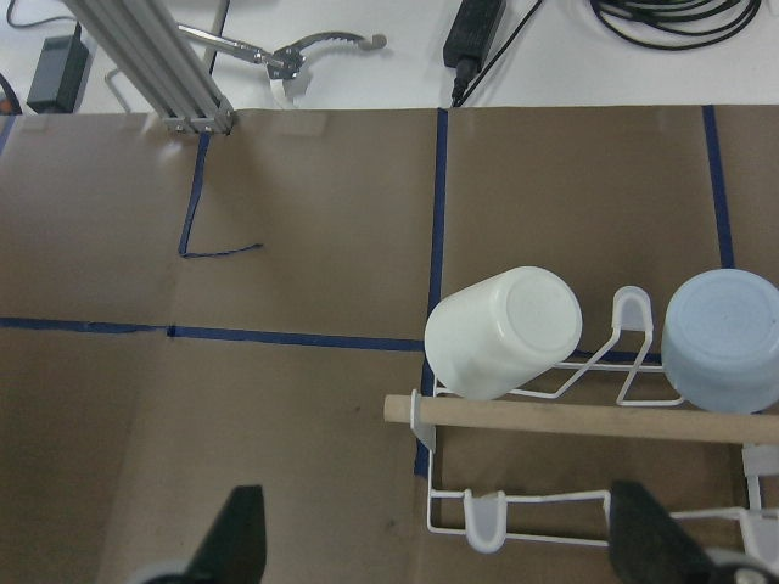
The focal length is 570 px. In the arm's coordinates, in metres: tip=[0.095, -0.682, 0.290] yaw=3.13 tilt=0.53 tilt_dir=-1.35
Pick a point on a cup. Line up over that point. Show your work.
Cup: pixel (493, 335)
Going straight down, the gripper lands at: (466, 519)
Gap right in the picture ≈ 0.026 m
Gap up in the picture ≈ 0.088 m
Picture right, in the arm's axes = (cos(yaw), sin(yaw)) = (cos(3.13), sin(3.13)) = (-1.000, 0.012)
Picture up, in the arm's axes = (-sin(yaw), cos(yaw)) = (-0.012, -1.000)
Move = gap right * picture right + gap up * picture up = 0.026 * (-1.000, 0.012) + 0.088 * (-0.012, -1.000) = (-0.027, -0.088) m
Target = tip + move = (0.095, -0.682) + (-0.027, -0.088) = (0.068, -0.770) m
Length of the move = sqrt((-0.027)^2 + (-0.088)^2) = 0.092 m
Lined up before moving (within 0.02 m)? 0.092 >= 0.02, so no
